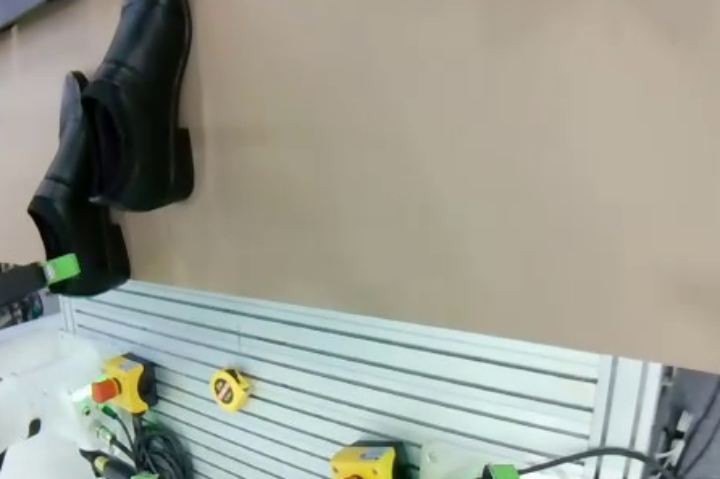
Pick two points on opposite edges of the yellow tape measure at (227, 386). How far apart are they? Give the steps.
Actual span ~ 6.2 cm
Edge pixels: (215, 374), (245, 404)
Apparent span = sqrt((245 - 215)**2 + (404 - 374)**2) = 42 px
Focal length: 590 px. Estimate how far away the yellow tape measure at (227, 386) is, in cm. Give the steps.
Depth = focal length * actual span / apparent span = 590 * 6.2 / 42 = 87.1 cm
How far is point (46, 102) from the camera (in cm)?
73.4
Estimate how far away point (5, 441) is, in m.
0.886
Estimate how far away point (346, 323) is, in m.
0.684
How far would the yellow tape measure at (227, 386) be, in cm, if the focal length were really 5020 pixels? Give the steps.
Depth = focal length * actual span / apparent span = 5020 * 6.2 / 42 = 741.0 cm
